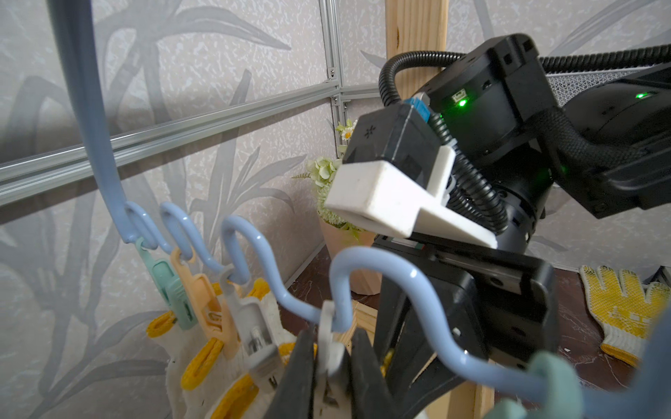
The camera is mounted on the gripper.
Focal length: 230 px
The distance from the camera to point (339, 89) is 64.7cm.
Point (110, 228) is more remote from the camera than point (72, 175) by 6.1cm.
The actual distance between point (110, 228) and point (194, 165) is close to 13.7cm.
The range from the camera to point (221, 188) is 43.7cm.
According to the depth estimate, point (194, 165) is 38.9cm from the camera.
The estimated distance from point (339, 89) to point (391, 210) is 63.6cm.
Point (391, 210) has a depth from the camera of 9.0cm.
